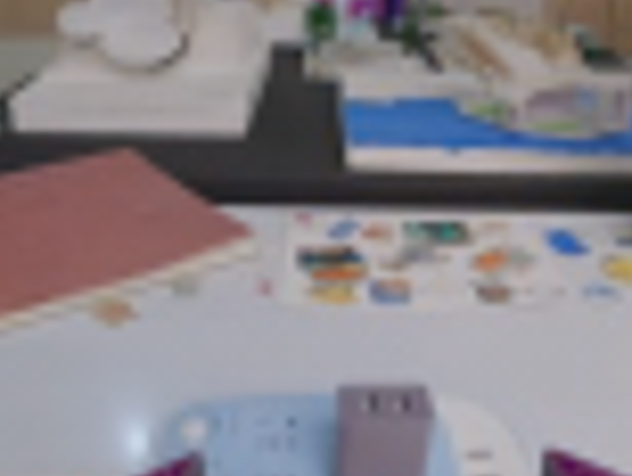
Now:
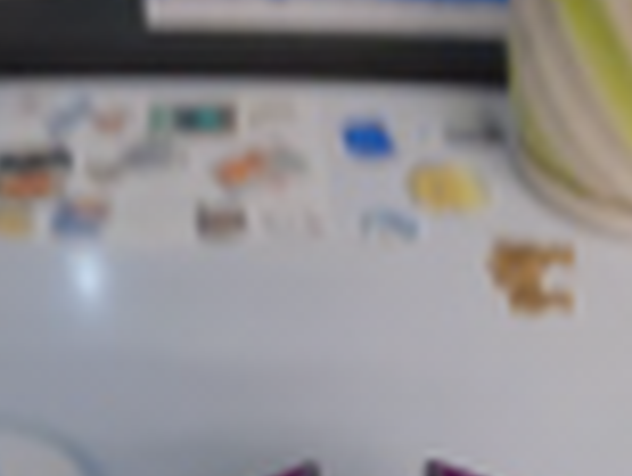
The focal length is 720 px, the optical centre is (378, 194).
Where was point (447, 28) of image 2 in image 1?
[584, 171]
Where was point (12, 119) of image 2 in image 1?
[298, 229]
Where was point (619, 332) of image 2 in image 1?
out of view
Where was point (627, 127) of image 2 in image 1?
out of view
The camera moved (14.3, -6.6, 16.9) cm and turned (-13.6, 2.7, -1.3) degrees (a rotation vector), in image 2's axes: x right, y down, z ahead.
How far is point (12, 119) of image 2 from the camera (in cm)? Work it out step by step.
In image 1: (298, 229)
Lens distortion: too large to triangulate
Depth by eye ≈ 43.5 cm
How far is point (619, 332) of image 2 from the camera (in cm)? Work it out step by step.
In image 1: out of view, so can't triangulate
Depth by eye ≈ 33.6 cm
